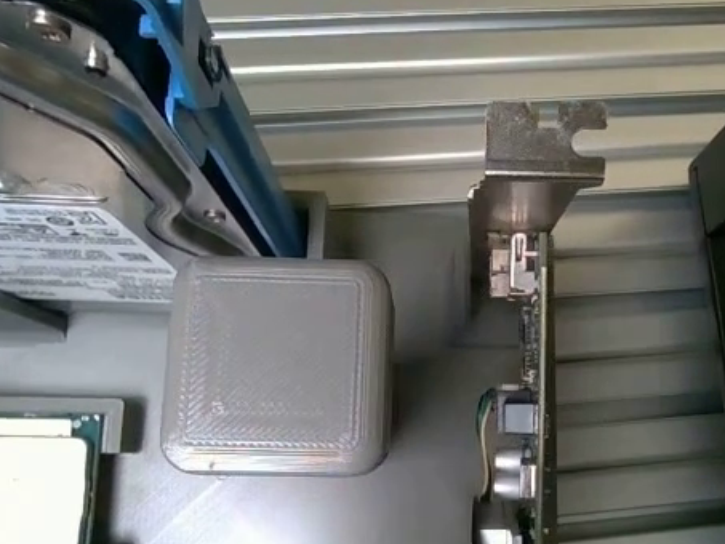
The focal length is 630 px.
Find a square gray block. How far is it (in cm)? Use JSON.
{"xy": [274, 367], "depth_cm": 7.6}
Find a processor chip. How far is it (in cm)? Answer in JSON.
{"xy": [15, 503], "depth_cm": 18.7}
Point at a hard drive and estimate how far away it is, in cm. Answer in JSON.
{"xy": [39, 176], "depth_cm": 10.8}
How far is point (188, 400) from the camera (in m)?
0.076
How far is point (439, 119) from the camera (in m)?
0.243
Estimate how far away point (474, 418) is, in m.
0.218
